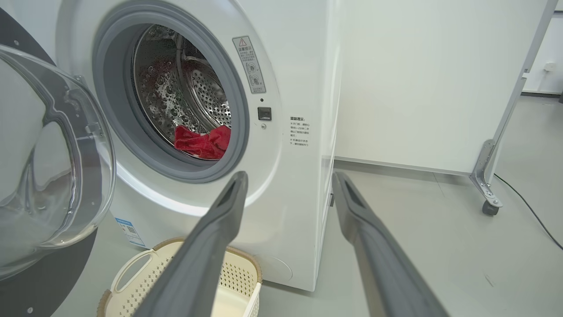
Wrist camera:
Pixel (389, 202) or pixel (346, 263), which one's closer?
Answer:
pixel (346, 263)
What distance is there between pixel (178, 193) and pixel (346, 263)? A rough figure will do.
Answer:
roughly 47cm
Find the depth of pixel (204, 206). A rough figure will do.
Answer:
roughly 47cm
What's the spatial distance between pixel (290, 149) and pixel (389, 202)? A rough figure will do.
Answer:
roughly 64cm
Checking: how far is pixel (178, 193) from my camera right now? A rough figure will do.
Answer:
roughly 48cm
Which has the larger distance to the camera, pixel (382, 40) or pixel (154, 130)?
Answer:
pixel (382, 40)
